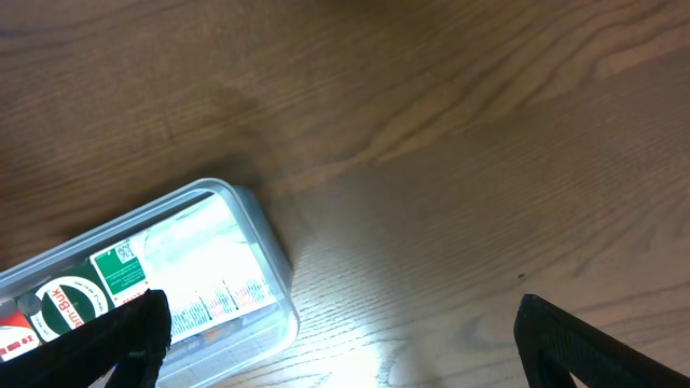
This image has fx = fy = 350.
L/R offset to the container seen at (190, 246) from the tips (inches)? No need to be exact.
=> left: 5
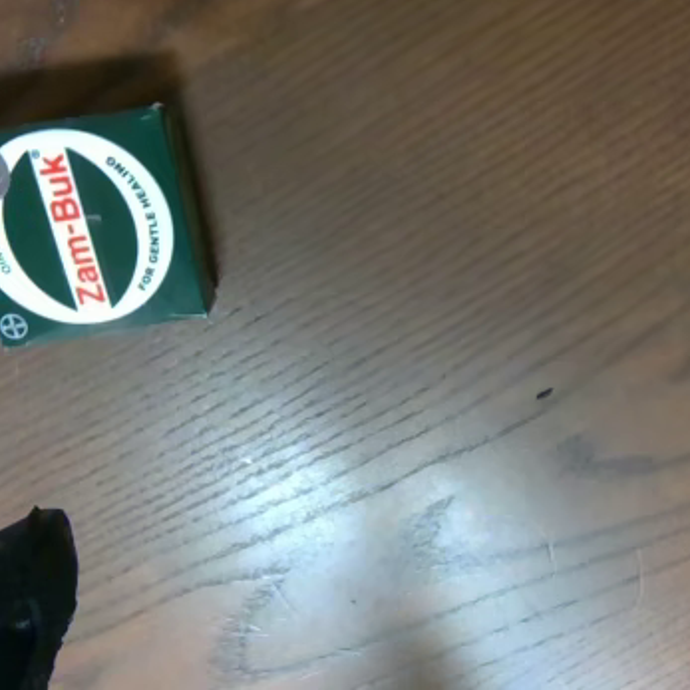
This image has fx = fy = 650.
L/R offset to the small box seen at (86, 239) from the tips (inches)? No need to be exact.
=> left: 3
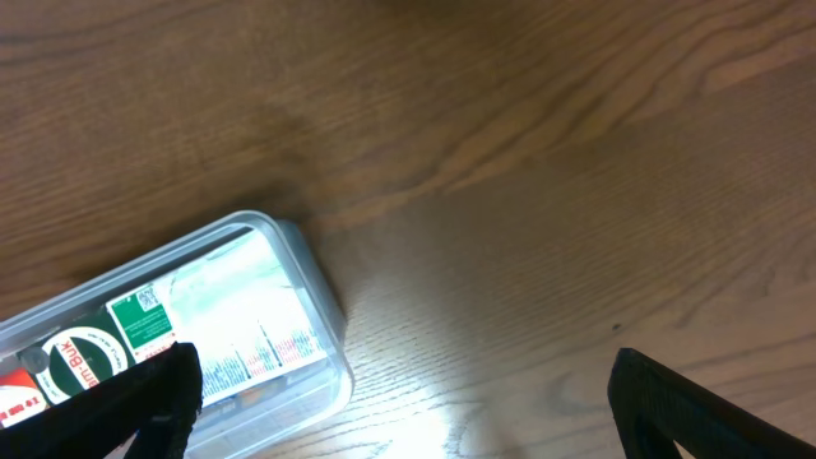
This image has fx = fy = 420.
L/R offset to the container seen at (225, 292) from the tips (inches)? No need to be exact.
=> left: 5
